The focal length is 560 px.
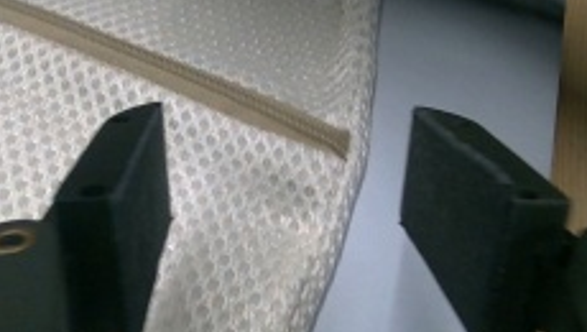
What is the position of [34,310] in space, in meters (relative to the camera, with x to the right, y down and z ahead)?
(-0.029, 0.016, 0.059)

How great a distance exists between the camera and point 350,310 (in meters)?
0.13

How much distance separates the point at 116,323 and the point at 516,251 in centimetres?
5.8

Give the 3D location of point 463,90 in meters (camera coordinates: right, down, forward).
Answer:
(0.052, -0.023, 0.175)

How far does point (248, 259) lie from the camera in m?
0.13

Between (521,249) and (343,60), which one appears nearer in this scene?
(521,249)

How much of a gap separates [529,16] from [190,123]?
0.426 feet

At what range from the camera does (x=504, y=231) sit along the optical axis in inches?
3.19

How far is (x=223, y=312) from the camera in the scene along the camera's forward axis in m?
0.12

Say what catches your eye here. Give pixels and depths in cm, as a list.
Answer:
- beige zipper tape (95, 44): 15.0 cm

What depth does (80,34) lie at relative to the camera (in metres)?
0.15

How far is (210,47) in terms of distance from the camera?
159mm

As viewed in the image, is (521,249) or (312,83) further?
(312,83)

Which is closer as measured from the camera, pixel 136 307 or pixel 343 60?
pixel 136 307

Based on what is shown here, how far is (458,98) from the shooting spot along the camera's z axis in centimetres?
17.3

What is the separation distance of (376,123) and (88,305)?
0.11m

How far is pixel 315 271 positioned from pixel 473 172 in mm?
54

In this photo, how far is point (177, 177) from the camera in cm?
13.6
